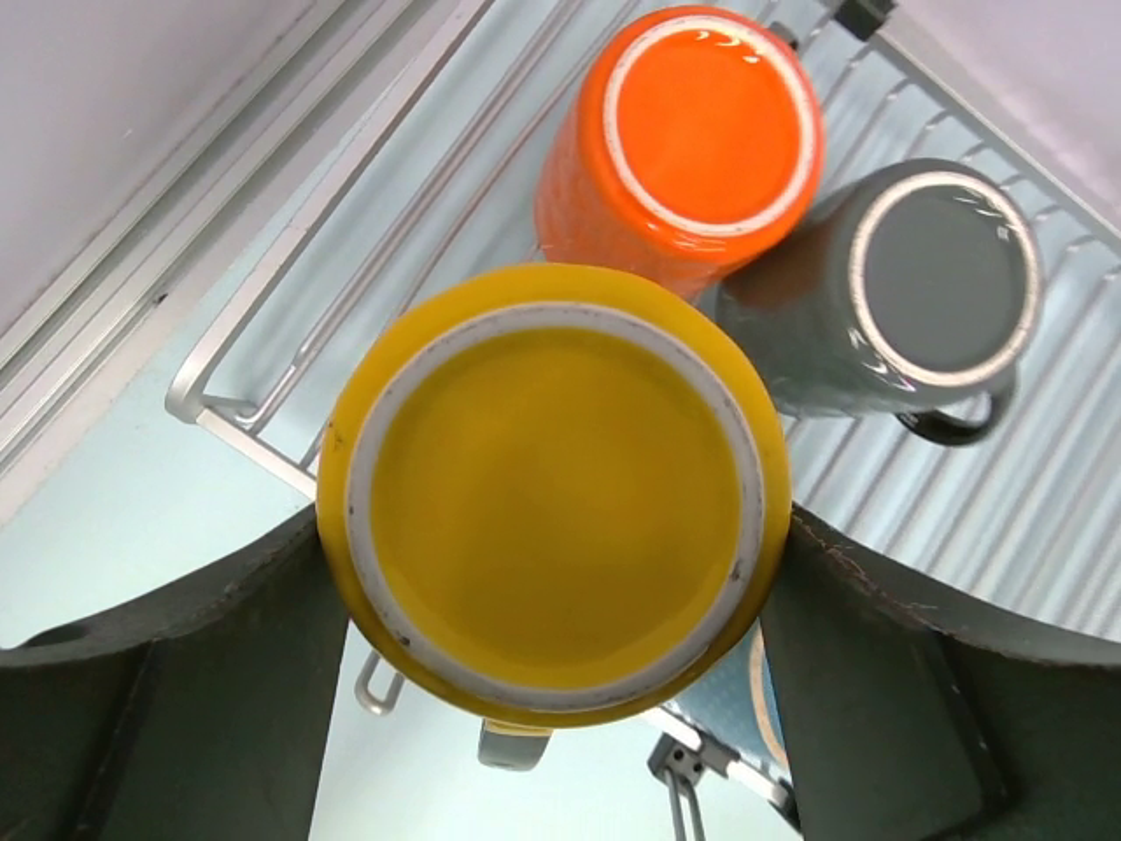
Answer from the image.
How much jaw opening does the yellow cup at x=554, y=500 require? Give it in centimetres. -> Approx. 8.2 cm.
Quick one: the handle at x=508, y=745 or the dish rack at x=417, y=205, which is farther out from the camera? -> The dish rack.
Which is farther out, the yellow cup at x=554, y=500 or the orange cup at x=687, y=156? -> The orange cup.
